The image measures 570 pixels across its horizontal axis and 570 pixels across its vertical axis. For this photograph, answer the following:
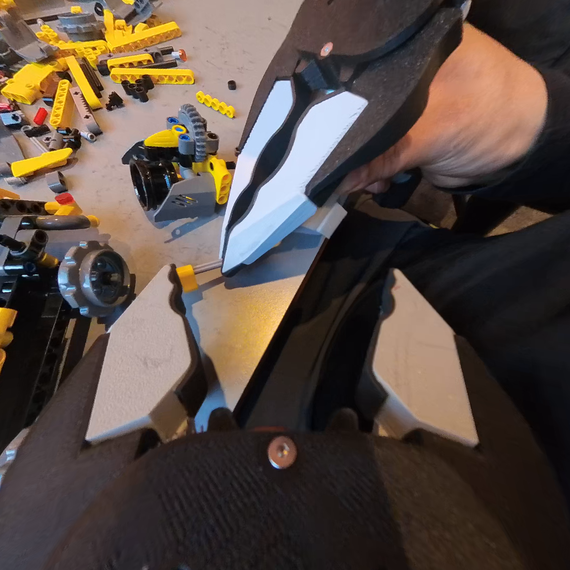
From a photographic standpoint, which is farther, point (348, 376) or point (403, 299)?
point (348, 376)

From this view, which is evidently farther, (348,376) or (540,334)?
(348,376)

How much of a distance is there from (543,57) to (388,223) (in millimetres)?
615

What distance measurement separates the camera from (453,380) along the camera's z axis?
0.068m

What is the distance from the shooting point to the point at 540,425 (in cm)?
8.2

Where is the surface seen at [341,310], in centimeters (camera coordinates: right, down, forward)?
(4.9, 2.2, 20.6)

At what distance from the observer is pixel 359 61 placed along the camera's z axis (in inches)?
3.68

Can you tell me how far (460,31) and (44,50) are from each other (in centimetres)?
30.4

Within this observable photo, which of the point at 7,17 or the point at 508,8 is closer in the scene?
the point at 7,17

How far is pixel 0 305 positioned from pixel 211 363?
10.0 cm

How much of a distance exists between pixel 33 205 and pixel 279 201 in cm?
13.9

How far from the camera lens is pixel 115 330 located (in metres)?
0.084

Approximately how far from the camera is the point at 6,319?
10.1cm

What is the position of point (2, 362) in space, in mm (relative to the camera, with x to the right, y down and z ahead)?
(-117, 32, 99)

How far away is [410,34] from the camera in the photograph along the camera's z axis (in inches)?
3.24

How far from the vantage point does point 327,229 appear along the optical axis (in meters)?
0.143

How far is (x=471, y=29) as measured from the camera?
0.108 m

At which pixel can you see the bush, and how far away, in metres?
(186, 277), 0.128 metres
